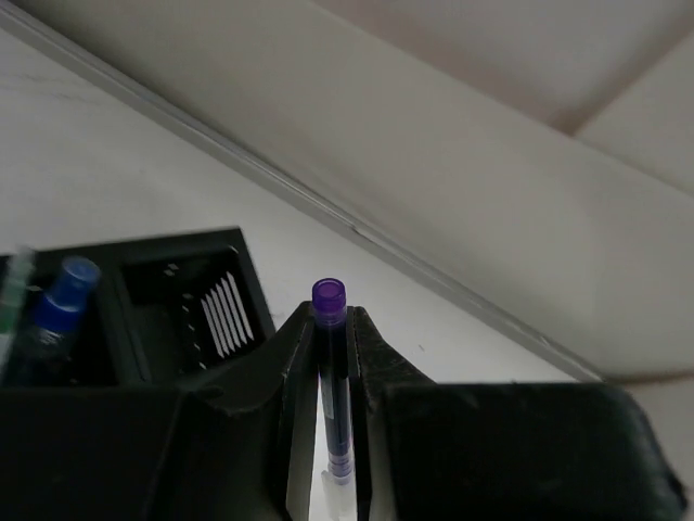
**How far off is the point at (x=14, y=221) from whoever took this picture? Round it.**
34cm.

**which one is more distant the point at (x=270, y=364) or the point at (x=102, y=193)**
The point at (x=102, y=193).

**How much further away from here is the point at (x=301, y=192) than the point at (x=232, y=68)? Round it.**
11cm.

